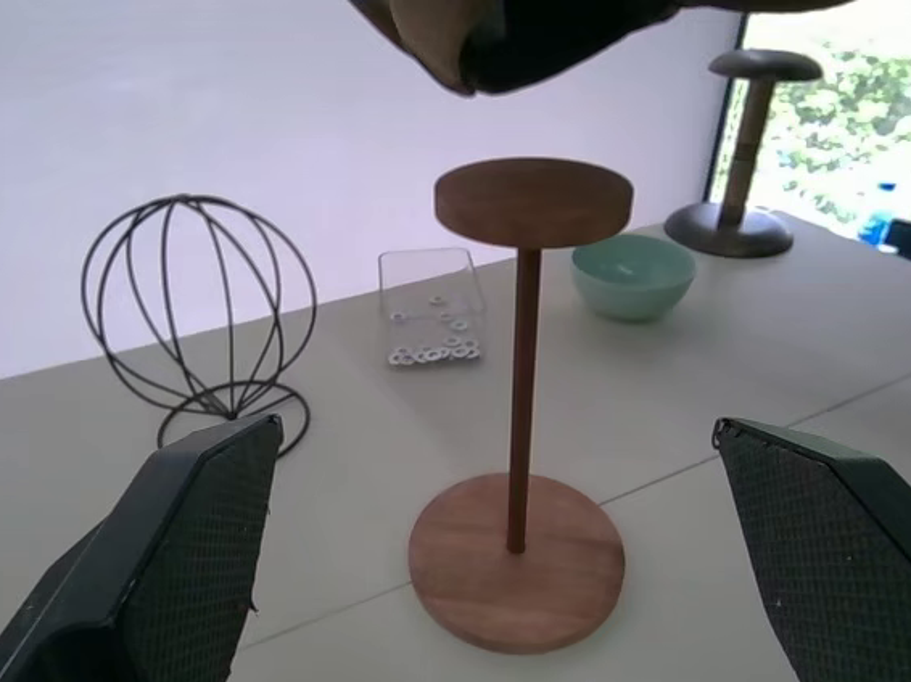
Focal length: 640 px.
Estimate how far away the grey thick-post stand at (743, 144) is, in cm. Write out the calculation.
True size ≈ 22.8 cm
Edges: (725, 256), (760, 50)
Size in the image = √((760 − 725)² + (256 − 50)²) = 209 px
Depth = focal length × true size ÷ size in the image = 640 × 22.8 ÷ 209 = 69.8 cm
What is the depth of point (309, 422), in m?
0.53
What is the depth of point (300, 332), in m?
0.65
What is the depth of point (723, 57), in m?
0.72
